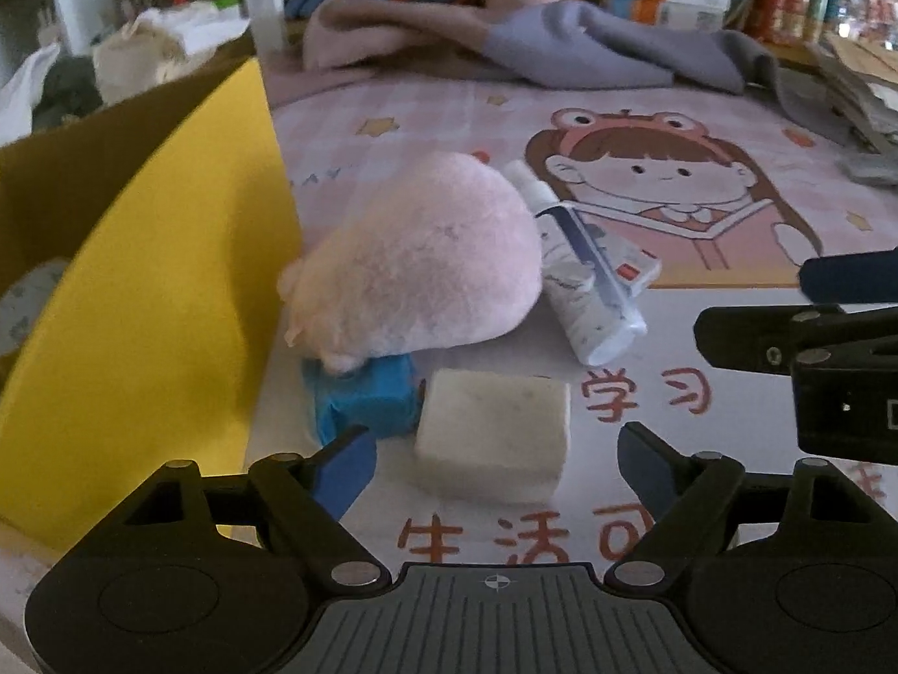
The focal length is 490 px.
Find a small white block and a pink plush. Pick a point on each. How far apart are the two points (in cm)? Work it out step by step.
Small white block: at (492, 439), depth ≈ 16.2 cm
Pink plush: at (438, 263), depth ≈ 16.5 cm
Difference in the image plane ≈ 6.3 cm
Depth difference = 16.5 − 16.2 = 0.3 cm
Straight-line distance = √(difference in the image plane² + depth difference²) = √(6.3² + 0.3²) = 6.3 cm
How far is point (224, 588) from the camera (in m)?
0.051
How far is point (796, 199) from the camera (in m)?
0.318
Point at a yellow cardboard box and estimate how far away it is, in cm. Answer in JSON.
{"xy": [165, 199], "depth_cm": 12.9}
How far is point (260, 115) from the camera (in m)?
0.198
